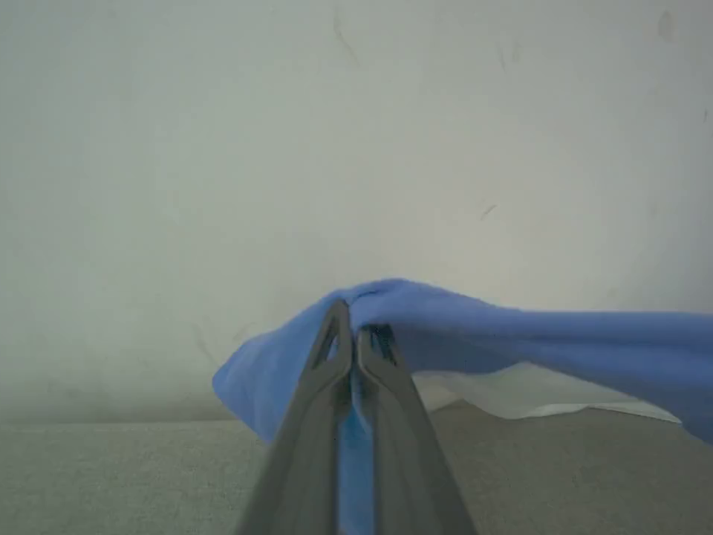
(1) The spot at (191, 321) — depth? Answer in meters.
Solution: ~0.354m
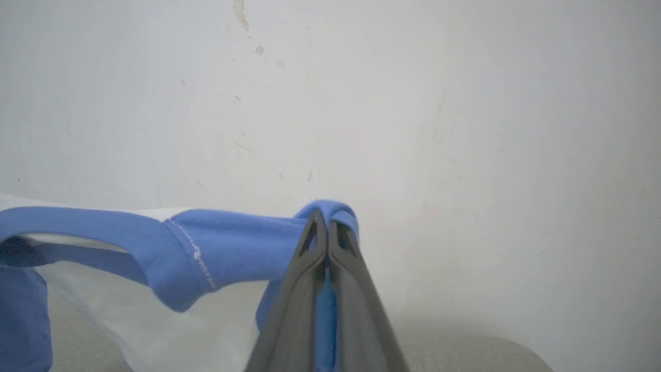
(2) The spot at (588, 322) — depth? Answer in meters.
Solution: ~0.517m
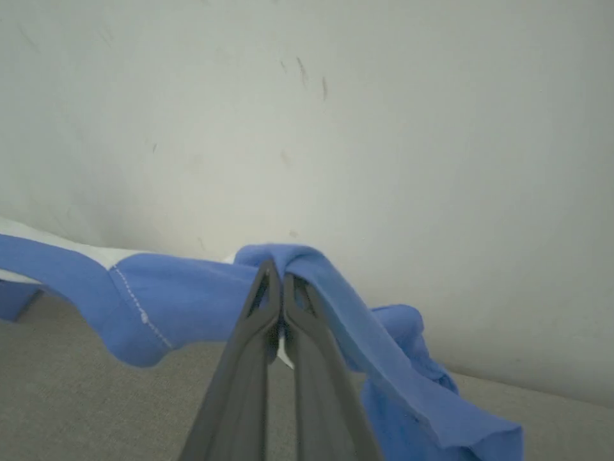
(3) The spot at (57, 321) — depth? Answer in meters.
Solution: ~0.298m
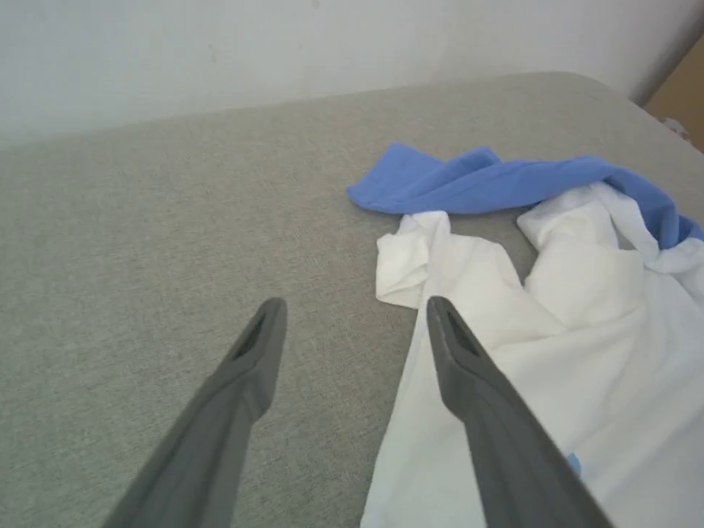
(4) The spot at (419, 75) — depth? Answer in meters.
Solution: ~0.571m
